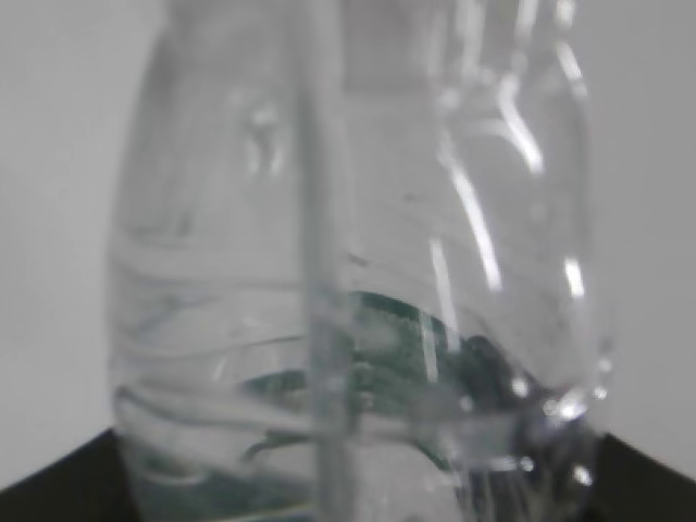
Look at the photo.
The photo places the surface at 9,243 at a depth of 340 mm.
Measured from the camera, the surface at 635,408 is 322 mm away.
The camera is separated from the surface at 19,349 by 347 mm.
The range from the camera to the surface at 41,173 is 338 mm.
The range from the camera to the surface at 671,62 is 321 mm.
